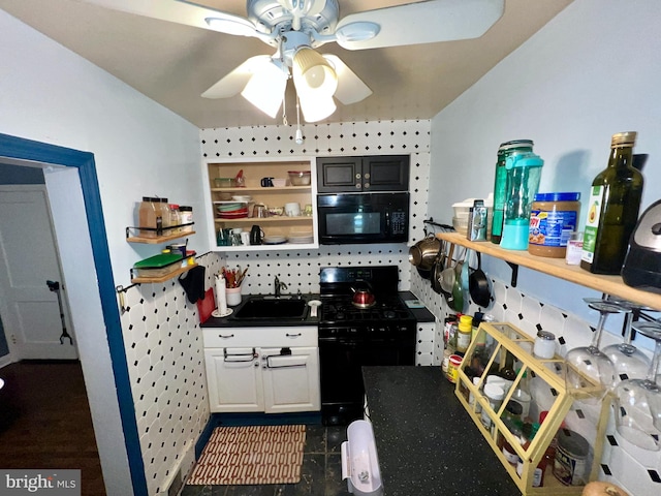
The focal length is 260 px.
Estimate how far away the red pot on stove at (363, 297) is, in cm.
215.6
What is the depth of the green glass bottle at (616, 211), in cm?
54.2
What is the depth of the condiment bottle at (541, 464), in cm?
80.7
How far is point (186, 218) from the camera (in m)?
1.562
